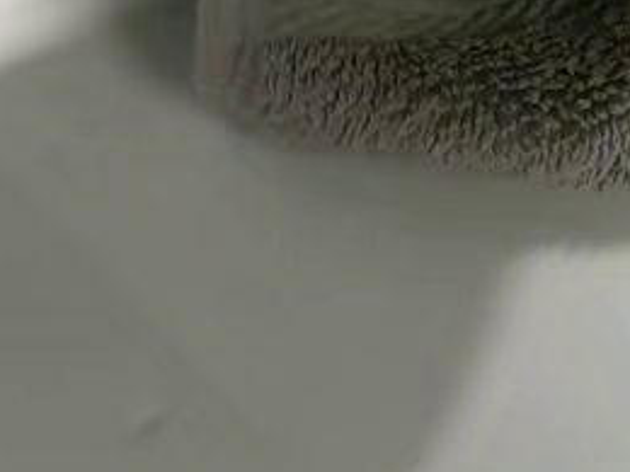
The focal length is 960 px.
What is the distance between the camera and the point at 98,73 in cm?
14.7

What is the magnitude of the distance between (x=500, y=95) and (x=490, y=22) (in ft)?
0.043

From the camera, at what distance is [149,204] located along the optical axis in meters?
0.138

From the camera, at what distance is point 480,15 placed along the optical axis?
165 mm

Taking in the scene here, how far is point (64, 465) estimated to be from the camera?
114 mm

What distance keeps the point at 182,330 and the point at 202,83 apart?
1.68 inches

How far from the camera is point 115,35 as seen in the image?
0.500 feet

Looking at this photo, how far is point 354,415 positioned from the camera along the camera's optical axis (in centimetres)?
13.4

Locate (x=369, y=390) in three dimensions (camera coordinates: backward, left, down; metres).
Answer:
(-0.137, -0.007, 0.021)

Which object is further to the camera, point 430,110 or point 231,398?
point 430,110

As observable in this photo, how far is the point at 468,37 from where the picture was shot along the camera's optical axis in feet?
0.544

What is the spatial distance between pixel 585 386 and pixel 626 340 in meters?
0.014

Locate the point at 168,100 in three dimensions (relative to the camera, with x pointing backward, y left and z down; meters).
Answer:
(-0.150, 0.023, -0.022)

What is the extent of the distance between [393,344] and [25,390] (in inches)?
2.09

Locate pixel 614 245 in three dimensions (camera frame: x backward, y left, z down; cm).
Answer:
(-17.2, -5.2, 0.1)

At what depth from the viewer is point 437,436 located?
13.7 cm

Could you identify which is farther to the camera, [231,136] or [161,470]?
[231,136]

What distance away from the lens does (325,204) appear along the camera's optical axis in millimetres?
152

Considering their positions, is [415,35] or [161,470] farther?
[415,35]

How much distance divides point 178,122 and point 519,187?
61 millimetres
